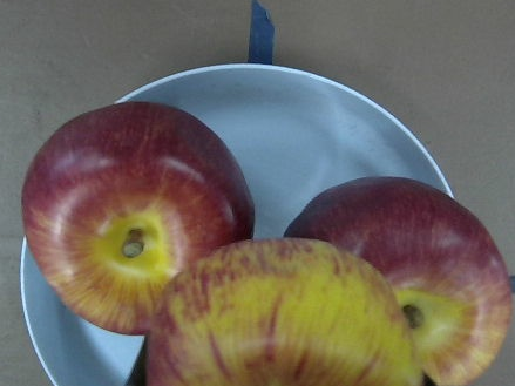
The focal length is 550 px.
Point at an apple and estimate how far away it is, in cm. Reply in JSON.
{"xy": [135, 189], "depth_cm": 16.1}
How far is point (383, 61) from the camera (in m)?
0.220
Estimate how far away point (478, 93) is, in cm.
22.3
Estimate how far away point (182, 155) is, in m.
0.164
